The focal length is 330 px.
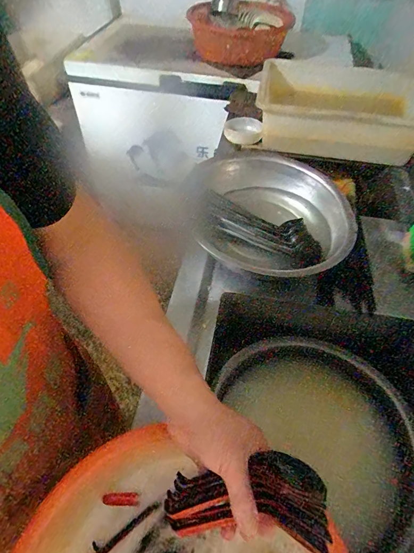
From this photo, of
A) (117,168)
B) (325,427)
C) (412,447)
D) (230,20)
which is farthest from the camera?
(117,168)

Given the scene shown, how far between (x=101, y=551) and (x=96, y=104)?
4.952ft

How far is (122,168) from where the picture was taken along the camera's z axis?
1430 mm

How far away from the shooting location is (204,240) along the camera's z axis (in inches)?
29.45

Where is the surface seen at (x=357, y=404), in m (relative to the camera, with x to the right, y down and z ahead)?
(0.323, 0.273, 0.711)

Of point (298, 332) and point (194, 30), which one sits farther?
point (194, 30)

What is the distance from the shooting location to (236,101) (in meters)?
1.122

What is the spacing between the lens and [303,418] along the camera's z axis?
751 mm

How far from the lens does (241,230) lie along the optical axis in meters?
0.745

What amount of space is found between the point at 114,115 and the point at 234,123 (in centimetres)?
60.7

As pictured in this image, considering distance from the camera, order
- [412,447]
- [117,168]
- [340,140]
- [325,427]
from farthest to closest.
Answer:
[117,168] → [340,140] → [325,427] → [412,447]

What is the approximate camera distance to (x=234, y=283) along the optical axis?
27.33 inches

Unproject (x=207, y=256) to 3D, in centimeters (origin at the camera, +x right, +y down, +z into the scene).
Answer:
(0.1, -4.3, 71.6)

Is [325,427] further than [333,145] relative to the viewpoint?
No

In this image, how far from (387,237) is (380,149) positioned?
26.9cm

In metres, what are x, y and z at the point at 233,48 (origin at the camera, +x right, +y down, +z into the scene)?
(0.094, -0.794, 1.157)

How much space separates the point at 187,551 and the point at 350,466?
45.4 cm

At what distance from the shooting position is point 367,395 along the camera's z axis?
70.3cm

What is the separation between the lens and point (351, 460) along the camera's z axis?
69.7 cm

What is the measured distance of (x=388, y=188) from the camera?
2.914 ft

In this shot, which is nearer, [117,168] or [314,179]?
[314,179]

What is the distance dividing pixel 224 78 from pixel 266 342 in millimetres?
937

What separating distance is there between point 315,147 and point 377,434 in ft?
2.521
